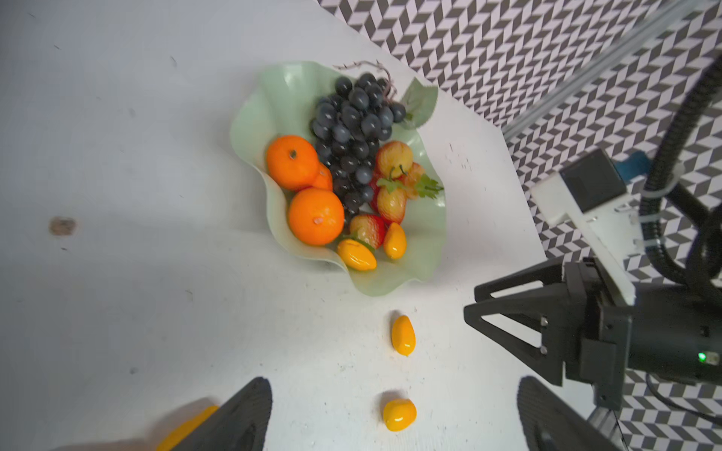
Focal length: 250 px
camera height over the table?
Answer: It's 8.8 inches up.
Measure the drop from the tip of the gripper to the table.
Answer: The drop is 5.5 inches.
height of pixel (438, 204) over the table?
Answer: Its height is 2.3 inches.
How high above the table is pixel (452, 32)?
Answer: It's 3.2 inches up.
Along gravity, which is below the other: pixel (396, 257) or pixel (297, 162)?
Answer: Pixel (396, 257) is lower.
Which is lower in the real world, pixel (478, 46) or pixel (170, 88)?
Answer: It's pixel (170, 88).
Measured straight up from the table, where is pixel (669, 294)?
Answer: It's 8.3 inches up.
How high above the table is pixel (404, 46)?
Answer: Its height is 0.7 inches.
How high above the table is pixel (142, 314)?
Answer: It's 0.0 inches up.
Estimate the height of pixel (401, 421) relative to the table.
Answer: Its height is 0.6 inches.
